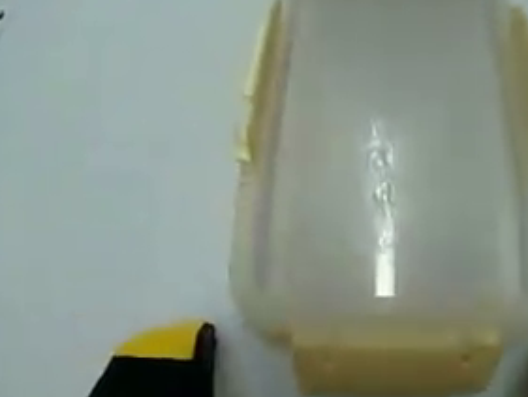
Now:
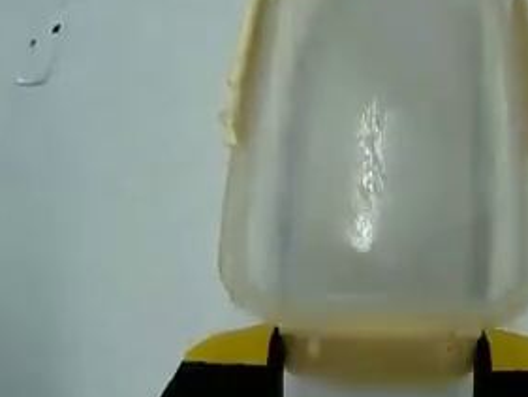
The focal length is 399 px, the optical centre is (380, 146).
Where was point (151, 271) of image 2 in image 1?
[72, 281]
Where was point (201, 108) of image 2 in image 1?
[146, 70]
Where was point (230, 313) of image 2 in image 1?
hidden
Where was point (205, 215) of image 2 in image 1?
[142, 199]
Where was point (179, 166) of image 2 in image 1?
[113, 140]
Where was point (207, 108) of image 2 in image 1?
[153, 69]
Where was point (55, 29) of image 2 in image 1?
[0, 20]
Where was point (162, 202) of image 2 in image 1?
[90, 187]
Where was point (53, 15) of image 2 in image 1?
[1, 8]
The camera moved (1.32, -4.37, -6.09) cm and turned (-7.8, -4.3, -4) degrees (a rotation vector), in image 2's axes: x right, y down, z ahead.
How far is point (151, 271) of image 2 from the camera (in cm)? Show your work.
In image 1: (72, 281)
Lens distortion: too large to triangulate
Depth by eye ~ 19.9 cm
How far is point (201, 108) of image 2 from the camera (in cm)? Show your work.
In image 1: (146, 70)
Lens distortion: too large to triangulate
Depth by eye ~ 23.0 cm
